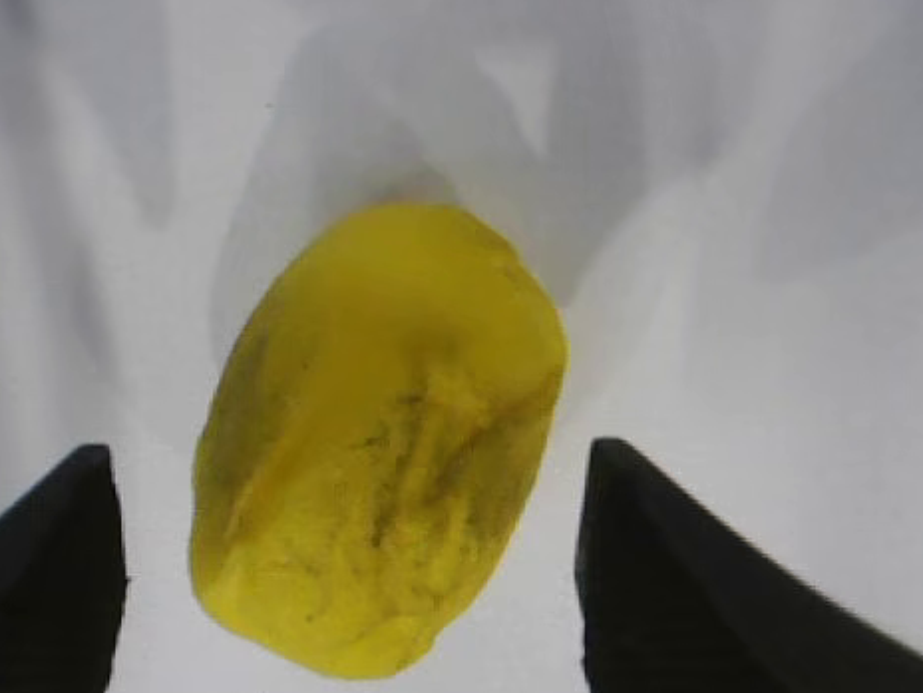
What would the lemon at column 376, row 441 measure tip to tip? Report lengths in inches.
2.8 inches
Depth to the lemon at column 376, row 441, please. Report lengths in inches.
4.9 inches
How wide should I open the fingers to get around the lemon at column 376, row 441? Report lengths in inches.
1.9 inches
